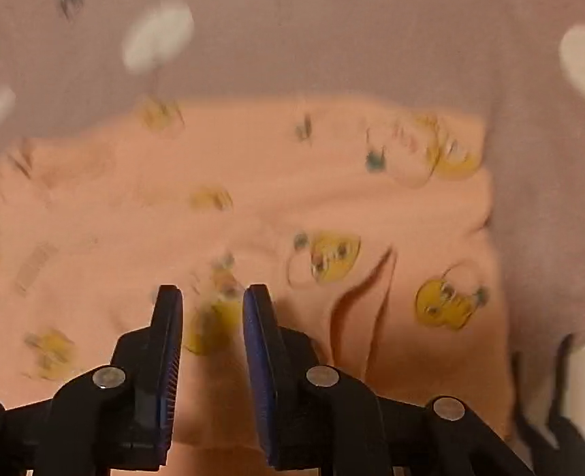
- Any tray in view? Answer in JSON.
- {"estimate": false}
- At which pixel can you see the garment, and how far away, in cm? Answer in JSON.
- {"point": [211, 200], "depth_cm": 17.4}
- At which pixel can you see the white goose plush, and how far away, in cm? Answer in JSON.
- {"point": null, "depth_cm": null}
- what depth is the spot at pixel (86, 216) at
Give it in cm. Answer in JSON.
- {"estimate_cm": 19.1}
